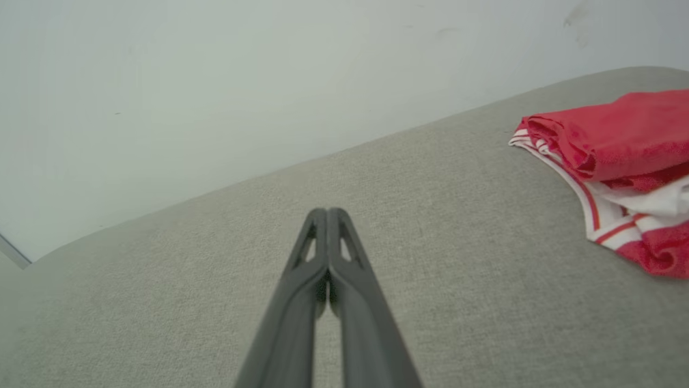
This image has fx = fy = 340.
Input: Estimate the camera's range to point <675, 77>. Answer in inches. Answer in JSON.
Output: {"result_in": 14.0}
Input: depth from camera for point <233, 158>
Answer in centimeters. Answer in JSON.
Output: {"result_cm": 71.2}
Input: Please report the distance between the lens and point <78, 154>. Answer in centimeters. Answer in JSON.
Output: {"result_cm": 72.5}
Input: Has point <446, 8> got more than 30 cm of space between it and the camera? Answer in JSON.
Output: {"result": true}
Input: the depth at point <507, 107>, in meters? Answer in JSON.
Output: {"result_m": 0.416}
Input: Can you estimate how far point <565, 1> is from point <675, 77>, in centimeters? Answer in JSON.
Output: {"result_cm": 26.1}
